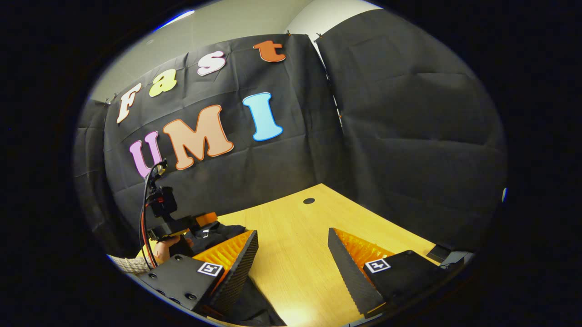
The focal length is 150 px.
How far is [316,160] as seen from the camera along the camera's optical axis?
86.5cm

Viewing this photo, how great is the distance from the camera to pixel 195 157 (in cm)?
68.6

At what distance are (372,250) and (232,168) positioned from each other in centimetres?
76.3

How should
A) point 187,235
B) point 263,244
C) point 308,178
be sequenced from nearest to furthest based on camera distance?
point 263,244 < point 187,235 < point 308,178

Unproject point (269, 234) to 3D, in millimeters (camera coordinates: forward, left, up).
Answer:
(488, 63, -226)

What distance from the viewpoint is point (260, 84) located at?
2.291 feet

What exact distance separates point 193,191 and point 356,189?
1073 millimetres

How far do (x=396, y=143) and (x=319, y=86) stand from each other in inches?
24.01

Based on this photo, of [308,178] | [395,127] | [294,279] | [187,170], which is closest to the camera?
[294,279]

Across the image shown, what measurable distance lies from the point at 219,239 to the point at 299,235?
11.43 inches

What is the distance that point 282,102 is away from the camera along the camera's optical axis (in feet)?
2.464

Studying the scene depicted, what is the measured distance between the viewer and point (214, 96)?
0.645 m

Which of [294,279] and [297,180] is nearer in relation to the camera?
[294,279]

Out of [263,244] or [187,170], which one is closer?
[263,244]

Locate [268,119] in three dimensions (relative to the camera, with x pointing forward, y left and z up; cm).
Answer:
(75.2, 10.2, 36.0)

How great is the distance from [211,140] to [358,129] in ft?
2.783

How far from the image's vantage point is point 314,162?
864 millimetres

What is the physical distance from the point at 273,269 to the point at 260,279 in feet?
0.156

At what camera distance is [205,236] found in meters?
0.495

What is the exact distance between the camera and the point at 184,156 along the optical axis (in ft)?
2.182

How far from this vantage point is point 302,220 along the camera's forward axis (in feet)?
1.736

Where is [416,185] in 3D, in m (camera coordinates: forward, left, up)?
(0.583, -0.692, -0.045)

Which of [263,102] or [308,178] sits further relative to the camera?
[308,178]
